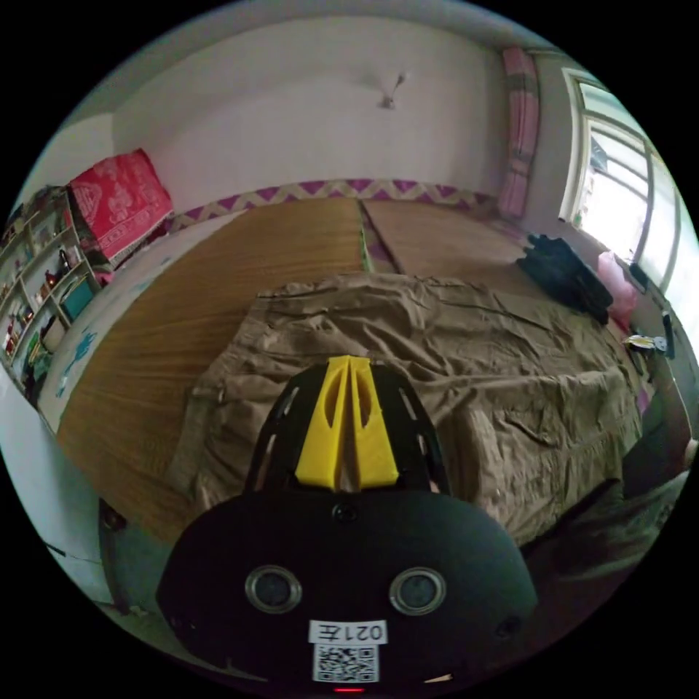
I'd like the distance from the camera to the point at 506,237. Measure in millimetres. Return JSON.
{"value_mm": 1157}
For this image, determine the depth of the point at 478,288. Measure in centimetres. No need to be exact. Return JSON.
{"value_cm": 59}
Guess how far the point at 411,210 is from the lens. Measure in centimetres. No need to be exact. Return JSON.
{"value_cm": 140}
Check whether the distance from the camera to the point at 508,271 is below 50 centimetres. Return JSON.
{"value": false}
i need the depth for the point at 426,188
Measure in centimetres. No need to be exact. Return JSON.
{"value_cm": 174}
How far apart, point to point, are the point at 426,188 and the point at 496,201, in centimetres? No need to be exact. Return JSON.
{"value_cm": 95}
